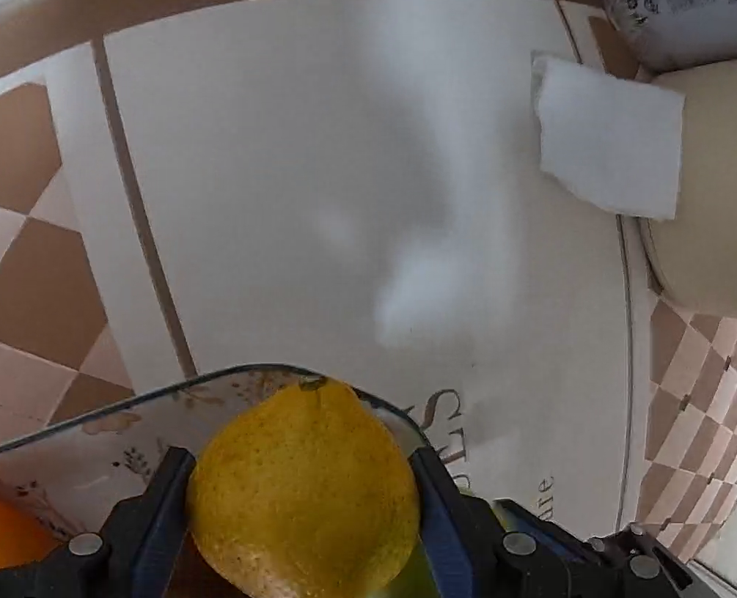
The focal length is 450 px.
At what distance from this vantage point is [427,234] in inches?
7.03

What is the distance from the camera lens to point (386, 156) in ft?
0.555

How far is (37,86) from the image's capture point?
118 millimetres

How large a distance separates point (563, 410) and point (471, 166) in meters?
0.134

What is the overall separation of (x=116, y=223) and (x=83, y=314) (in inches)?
1.36

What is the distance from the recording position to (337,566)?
0.281 ft

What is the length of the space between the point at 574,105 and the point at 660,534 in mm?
352

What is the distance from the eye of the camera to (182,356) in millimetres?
150

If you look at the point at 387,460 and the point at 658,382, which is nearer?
the point at 387,460

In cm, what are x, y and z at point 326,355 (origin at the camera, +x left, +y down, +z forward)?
(1.6, 2.1, 16.9)

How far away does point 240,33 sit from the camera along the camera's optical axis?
0.144m

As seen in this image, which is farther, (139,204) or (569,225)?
(569,225)

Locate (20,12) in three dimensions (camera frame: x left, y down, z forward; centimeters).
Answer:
(12.6, -11.7, 10.8)

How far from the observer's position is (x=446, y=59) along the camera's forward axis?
6.87 inches

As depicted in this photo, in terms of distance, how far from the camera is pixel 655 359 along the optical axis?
248 millimetres

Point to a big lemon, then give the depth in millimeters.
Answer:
[305,500], 88 millimeters

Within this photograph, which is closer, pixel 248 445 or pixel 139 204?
pixel 248 445

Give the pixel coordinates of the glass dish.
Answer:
[17,464]

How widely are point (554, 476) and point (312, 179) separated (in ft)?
0.659
